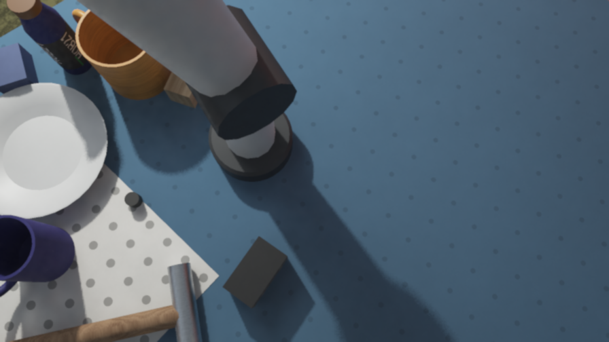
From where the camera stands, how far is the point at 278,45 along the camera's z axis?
61.2cm

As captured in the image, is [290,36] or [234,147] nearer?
[234,147]

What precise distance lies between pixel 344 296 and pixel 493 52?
392 millimetres

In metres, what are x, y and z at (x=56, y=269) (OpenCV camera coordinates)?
(-0.281, 0.111, 0.503)

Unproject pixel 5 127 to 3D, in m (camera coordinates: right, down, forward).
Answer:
(-0.379, -0.056, 0.564)

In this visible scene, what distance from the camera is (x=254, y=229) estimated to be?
0.546m

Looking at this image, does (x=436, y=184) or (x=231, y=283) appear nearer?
(x=231, y=283)

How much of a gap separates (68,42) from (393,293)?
495 mm

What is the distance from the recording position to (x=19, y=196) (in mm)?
540

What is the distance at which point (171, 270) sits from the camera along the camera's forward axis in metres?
0.506

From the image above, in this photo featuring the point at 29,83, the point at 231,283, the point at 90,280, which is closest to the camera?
the point at 231,283

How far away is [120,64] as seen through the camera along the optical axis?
19.72 inches

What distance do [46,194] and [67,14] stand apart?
25.8 cm

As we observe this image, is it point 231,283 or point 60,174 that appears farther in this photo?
point 60,174

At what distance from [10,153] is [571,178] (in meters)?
0.715

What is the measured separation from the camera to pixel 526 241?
549 mm

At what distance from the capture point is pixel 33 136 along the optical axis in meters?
0.566

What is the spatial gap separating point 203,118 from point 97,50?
0.507 ft

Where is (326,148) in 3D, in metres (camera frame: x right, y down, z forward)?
(0.029, -0.029, 0.575)

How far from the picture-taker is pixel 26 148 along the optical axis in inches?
22.09

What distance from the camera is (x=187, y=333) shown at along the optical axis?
1.598ft

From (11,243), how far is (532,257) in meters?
0.618

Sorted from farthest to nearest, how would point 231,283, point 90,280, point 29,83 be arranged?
1. point 29,83
2. point 90,280
3. point 231,283
